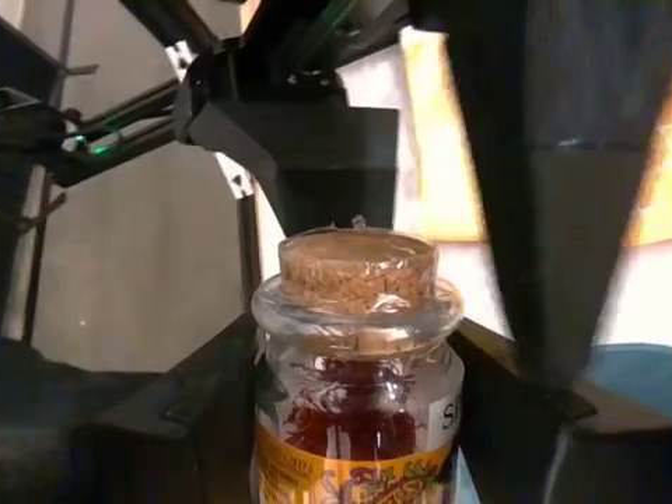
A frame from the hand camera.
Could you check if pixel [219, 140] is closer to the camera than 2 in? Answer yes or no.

No.

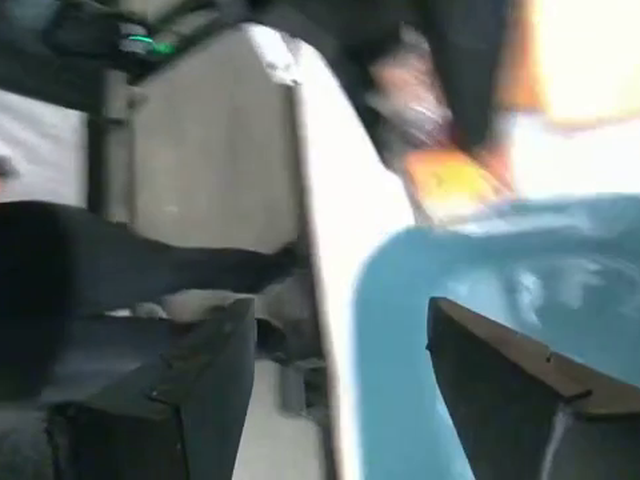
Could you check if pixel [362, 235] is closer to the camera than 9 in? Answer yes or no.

No.

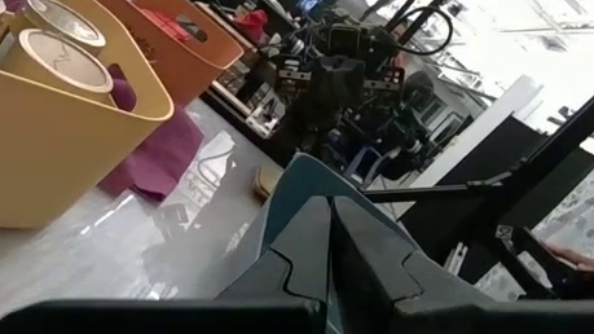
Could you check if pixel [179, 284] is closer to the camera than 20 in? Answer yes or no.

Yes.

